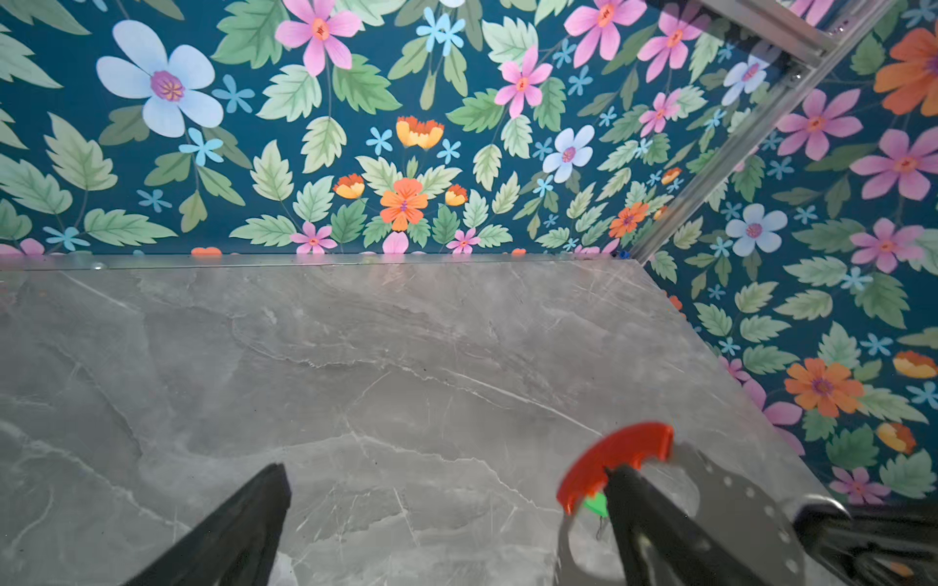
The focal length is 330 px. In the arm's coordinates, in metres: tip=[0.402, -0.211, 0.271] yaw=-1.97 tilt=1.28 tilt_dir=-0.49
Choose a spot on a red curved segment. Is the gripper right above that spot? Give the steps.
Red curved segment: pixel (604, 456)
Spot straight below the gripper: below the picture
Offset right in the picture: about 0.172 m
Offset up in the picture: about 0.073 m
Picture right, in the arm's axes = (cos(yaw), sin(yaw)) = (cos(-1.97), sin(-1.97)) = (-0.389, -0.921)
Picture up, in the arm's axes = (-sin(yaw), cos(yaw)) = (0.921, -0.389)
Move = offset right * picture right + offset up * picture up = 0.172 * (-0.389, -0.921) + 0.073 * (0.921, -0.389) = (0.000, -0.187) m
New position = tip + move = (0.402, -0.211) + (0.000, -0.187) = (0.402, -0.398) m
Distance to move = sqrt(0.000^2 + (-0.187)^2) = 0.187 m
Lined up (within 0.02 m)? 0.187 >= 0.02, so no
